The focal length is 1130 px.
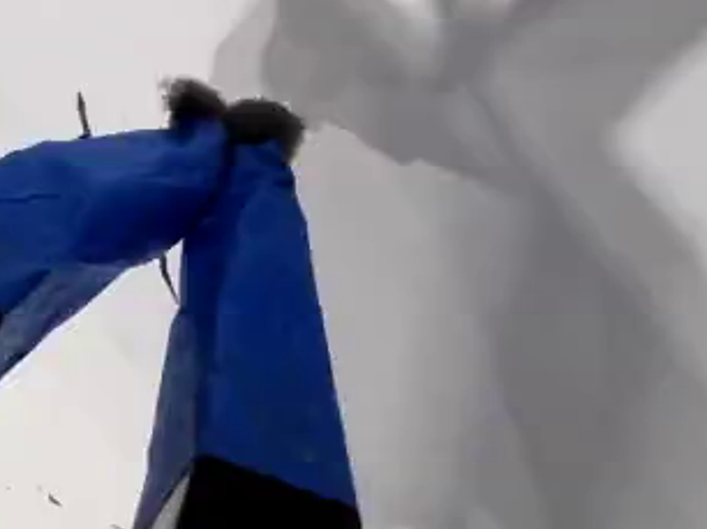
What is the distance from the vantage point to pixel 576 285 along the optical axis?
16.6cm

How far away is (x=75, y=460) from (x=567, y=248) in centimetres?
13.1

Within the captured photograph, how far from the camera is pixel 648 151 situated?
0.511ft

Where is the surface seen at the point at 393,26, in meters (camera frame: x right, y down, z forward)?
(0.006, -0.036, 0.173)

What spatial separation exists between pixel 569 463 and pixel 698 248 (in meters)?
0.039

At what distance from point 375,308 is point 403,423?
20 mm

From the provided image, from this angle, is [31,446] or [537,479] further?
[31,446]

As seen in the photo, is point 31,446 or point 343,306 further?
point 31,446

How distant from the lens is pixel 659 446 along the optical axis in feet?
0.541

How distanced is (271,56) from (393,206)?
0.033 meters

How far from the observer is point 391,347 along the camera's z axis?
18.8cm

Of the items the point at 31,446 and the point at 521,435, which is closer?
the point at 521,435

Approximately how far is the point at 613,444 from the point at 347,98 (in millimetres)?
65

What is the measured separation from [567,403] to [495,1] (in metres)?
0.059

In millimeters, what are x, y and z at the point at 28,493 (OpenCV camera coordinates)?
(-76, 54, 262)

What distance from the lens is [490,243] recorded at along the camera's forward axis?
172 millimetres

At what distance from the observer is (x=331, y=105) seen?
183mm

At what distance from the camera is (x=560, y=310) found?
6.63 inches

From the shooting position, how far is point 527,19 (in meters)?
0.161

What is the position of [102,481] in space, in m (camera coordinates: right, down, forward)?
(-0.054, 0.048, 0.243)

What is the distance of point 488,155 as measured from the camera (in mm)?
169
